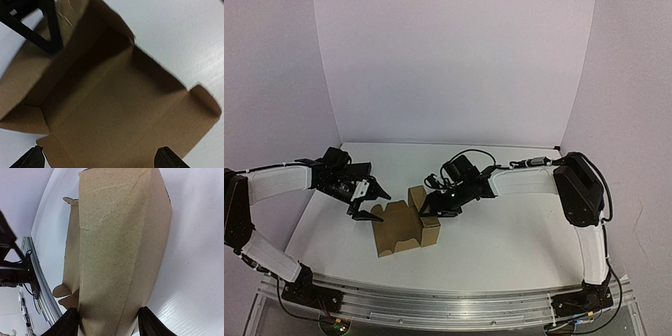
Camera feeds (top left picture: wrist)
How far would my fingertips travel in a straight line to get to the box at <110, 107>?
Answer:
12.5 centimeters
